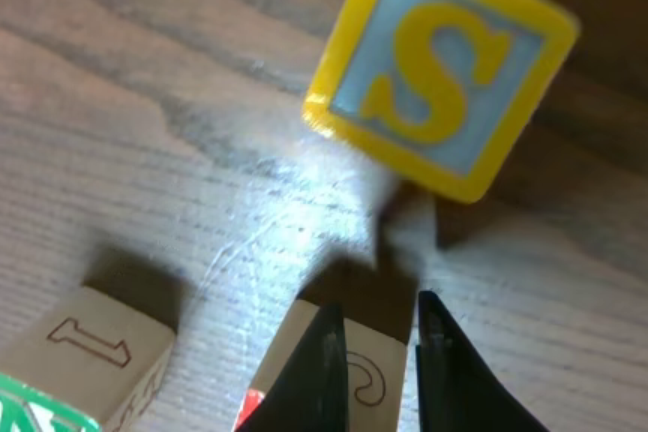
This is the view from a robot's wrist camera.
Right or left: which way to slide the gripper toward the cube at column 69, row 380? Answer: Left, judging by the image.
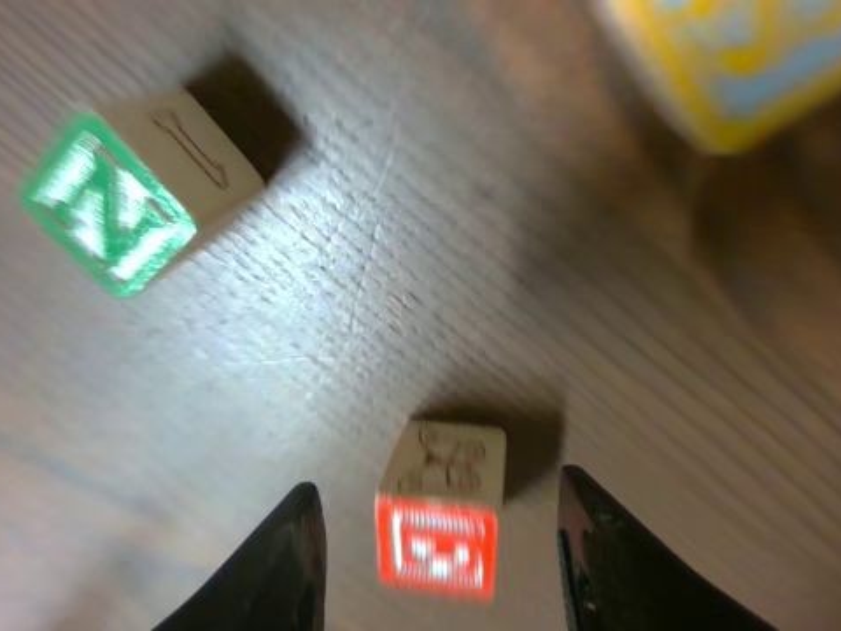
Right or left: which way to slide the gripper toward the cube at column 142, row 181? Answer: Left, judging by the image.
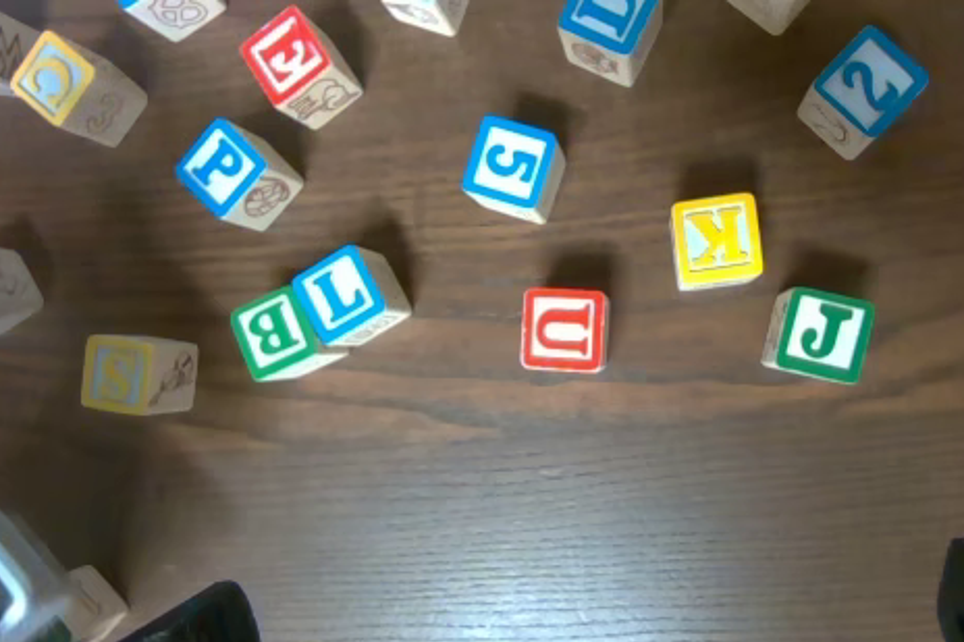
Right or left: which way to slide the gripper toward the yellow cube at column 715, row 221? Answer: Right, judging by the image.
